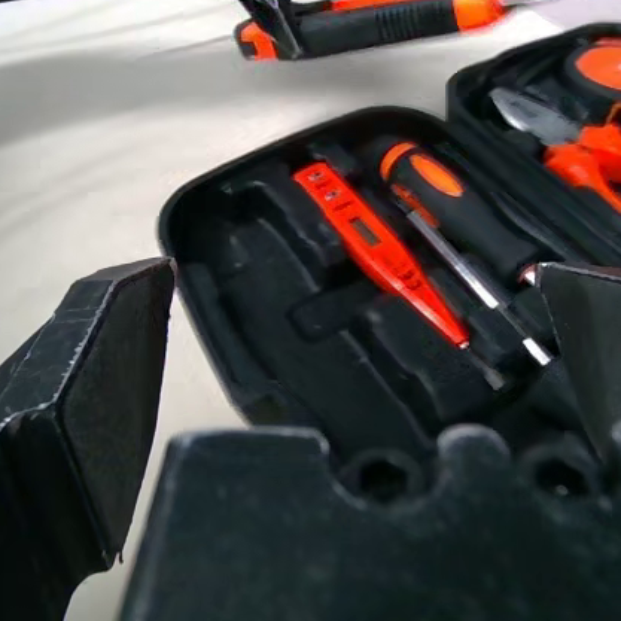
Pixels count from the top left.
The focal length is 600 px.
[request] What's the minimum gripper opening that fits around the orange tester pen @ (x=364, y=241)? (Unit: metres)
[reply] 0.020 m
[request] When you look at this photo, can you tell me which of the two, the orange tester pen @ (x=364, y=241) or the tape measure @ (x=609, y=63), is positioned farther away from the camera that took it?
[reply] The tape measure
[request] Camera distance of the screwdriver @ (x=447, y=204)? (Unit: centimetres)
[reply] 23.9 cm
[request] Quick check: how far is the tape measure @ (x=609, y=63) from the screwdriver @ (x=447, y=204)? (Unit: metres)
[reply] 0.128 m
